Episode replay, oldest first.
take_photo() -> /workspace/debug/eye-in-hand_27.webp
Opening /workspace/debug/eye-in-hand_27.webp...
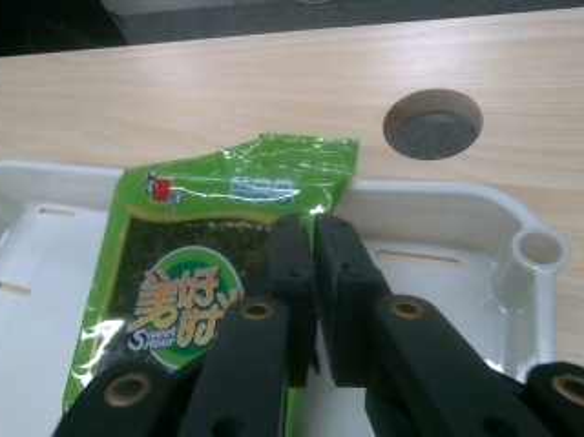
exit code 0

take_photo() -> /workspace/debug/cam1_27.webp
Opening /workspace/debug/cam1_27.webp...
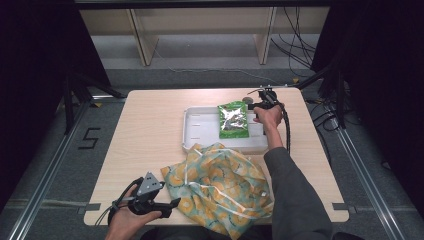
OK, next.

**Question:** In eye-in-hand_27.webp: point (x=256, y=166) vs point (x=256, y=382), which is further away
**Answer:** point (x=256, y=166)

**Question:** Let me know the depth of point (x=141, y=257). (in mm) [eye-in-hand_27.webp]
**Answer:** 175 millimetres

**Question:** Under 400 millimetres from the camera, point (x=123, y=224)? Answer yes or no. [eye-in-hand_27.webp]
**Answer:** yes

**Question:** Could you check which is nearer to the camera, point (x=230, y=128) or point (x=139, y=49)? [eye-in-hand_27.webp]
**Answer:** point (x=230, y=128)

